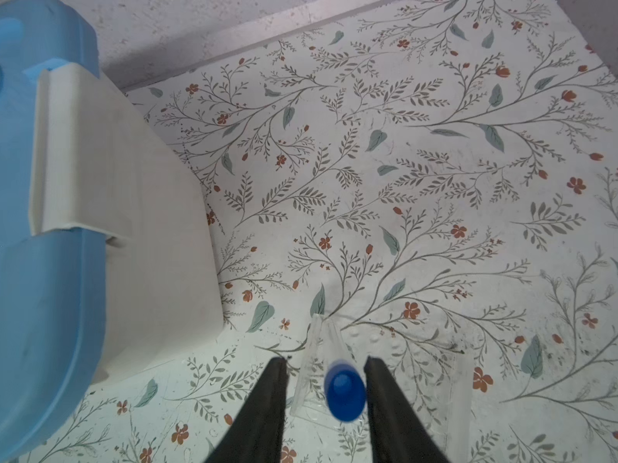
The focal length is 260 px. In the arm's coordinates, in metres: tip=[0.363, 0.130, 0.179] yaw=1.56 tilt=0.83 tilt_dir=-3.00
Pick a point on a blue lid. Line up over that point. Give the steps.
Blue lid: pixel (31, 282)
Spot straight below the gripper: (352, 344)
Error right in the image ≈ -0.111 m
Error up in the image ≈ 0.031 m
Image right, in the arm's axes = (cos(yaw), sin(yaw)) = (cos(1.56), sin(1.56)) = (0.011, 1.000)
Image up, in the arm's axes = (-sin(yaw), cos(yaw)) = (-1.000, 0.011)
Move = error right · image right + error up · image up = -0.111 · (0.011, 1.000) + 0.031 · (-1.000, 0.011) = (-0.032, -0.111) m
Target = tip + move = (0.363, 0.130) + (-0.032, -0.111) = (0.331, 0.019) m
Distance to move = √((-0.032)² + (-0.111)²) = 0.116 m
Already lined up (within 0.02 m)? 0.116 ≥ 0.02, so no
